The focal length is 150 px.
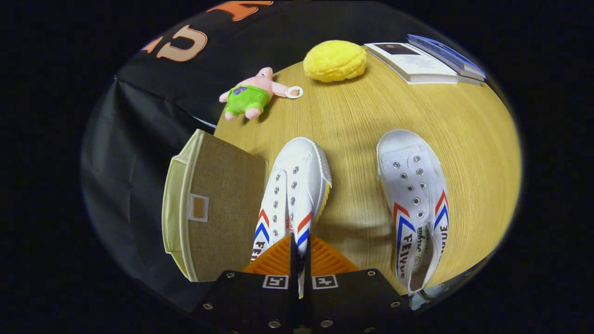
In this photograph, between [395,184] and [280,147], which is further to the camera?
[280,147]

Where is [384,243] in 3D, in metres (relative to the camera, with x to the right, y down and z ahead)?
(0.115, 0.112, 0.166)

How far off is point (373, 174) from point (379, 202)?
48 mm

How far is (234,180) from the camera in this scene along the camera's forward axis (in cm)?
22.3

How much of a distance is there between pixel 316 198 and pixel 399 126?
197 mm

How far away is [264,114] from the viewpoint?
0.401m

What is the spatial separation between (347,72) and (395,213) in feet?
1.000

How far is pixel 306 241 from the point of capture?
12.0 cm

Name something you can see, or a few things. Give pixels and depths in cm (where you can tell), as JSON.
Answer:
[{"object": "yellow plush", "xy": [335, 60], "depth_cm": 21.5}, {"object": "storage box", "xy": [220, 204], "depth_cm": 18.9}, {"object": "round wooden table", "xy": [366, 116], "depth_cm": 23.9}, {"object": "shoe", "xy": [297, 185]}]

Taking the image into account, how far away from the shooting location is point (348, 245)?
192mm

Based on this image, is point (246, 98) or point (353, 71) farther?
point (246, 98)

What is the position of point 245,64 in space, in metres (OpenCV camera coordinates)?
(-0.255, -0.566, 0.483)

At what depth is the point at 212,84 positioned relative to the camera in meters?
0.569

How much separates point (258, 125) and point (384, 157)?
0.344 metres

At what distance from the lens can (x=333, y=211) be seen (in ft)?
0.726

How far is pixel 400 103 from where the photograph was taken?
20.8 cm

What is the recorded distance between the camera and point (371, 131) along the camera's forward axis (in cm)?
22.6

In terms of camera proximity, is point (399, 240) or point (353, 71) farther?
point (353, 71)
